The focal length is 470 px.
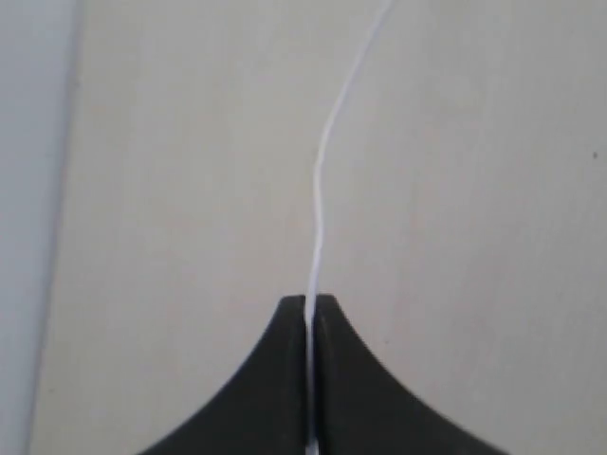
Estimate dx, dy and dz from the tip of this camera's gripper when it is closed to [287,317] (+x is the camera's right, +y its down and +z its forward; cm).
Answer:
(-0.5, -0.8, -1.8)

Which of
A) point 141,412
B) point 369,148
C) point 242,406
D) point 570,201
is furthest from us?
point 141,412

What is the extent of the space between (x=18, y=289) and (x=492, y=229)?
252 millimetres

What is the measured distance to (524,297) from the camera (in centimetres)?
15.6

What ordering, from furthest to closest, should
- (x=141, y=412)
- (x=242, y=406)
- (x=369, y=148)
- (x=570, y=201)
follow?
(x=141, y=412), (x=369, y=148), (x=570, y=201), (x=242, y=406)

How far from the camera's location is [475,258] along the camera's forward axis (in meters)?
0.162

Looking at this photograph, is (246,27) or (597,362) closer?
(597,362)

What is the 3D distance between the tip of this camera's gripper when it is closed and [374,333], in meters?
0.070

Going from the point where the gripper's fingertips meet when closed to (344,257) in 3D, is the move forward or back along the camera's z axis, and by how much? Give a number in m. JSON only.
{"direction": "forward", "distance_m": 0.067}

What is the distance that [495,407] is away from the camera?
164 mm

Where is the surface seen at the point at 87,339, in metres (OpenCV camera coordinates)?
(-0.115, 0.072, 0.254)

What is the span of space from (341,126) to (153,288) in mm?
126

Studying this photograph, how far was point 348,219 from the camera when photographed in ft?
0.606

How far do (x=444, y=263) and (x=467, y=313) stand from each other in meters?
0.019

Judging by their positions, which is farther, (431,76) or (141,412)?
(141,412)

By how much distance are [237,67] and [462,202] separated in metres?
0.112

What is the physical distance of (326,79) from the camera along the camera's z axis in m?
0.184

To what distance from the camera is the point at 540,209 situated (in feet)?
0.497

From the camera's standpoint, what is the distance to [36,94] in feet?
0.800

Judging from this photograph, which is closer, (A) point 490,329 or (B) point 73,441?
(A) point 490,329

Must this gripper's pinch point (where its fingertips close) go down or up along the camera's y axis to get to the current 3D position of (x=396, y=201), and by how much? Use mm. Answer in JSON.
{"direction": "up", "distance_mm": 34}

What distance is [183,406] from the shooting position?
0.742 ft

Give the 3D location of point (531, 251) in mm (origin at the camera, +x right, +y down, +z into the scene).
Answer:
(75, 15, 154)

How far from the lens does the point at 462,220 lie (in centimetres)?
16.3

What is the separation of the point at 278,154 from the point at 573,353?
0.421 feet

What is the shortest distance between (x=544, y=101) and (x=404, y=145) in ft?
0.151

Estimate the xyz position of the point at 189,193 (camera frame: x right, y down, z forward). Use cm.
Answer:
(-5.4, -0.6, 22.2)
